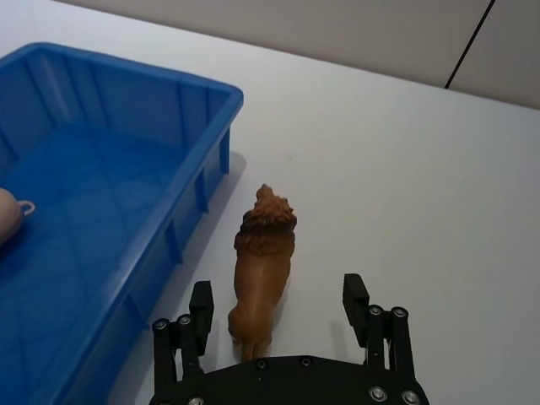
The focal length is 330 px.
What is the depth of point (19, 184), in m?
0.254
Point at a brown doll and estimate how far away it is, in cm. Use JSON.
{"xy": [261, 252], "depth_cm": 18.0}
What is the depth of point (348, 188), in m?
0.301
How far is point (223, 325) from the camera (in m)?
0.206
